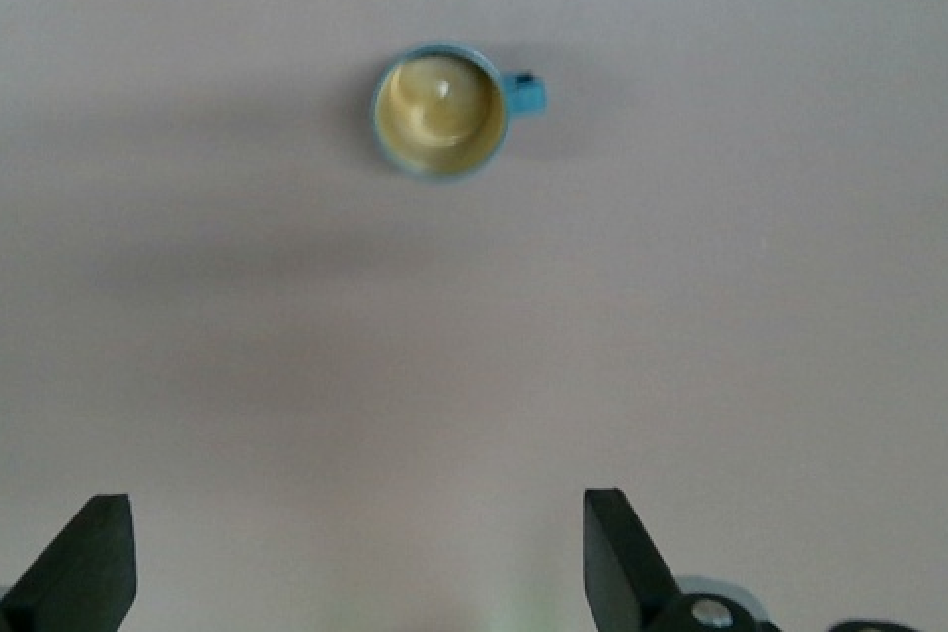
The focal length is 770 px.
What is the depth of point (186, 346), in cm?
61.7
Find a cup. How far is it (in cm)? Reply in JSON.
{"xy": [441, 109], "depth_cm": 54.8}
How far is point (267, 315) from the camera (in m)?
0.605
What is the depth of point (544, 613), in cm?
67.2
